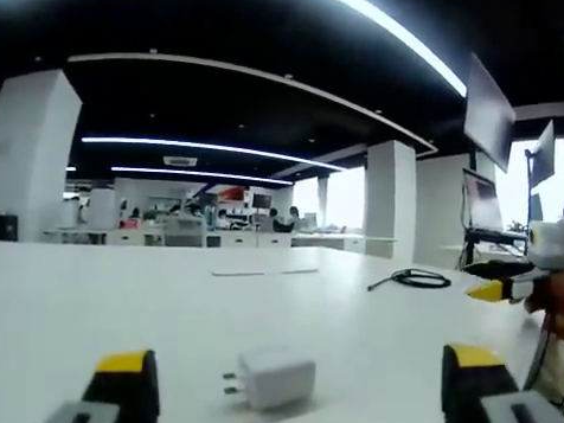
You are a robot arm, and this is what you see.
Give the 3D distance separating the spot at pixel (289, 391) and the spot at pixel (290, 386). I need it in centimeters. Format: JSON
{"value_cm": 0.4}
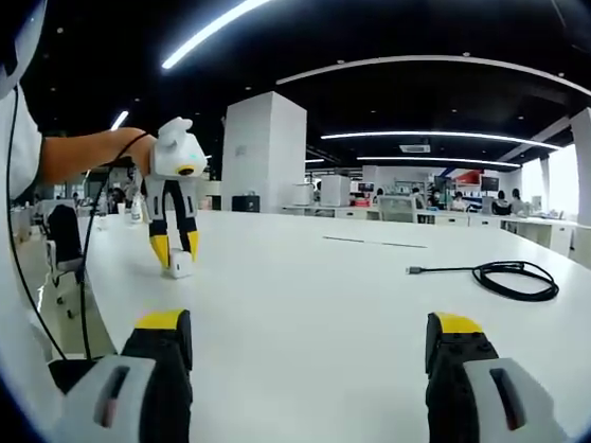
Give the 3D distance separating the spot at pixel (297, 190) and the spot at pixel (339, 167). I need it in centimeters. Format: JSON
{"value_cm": 251.3}
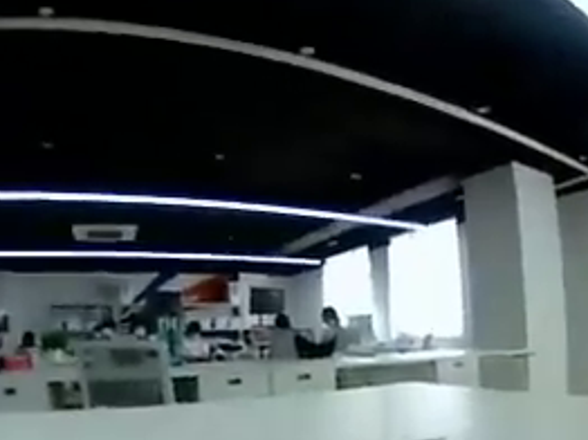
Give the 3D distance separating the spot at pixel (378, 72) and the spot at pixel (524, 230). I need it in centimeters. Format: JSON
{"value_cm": 219.8}
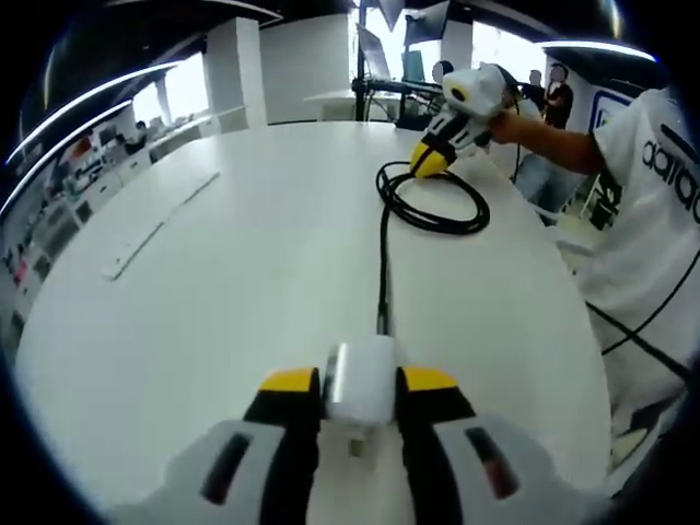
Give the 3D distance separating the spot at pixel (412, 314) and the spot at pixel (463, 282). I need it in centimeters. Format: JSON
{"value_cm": 5.9}
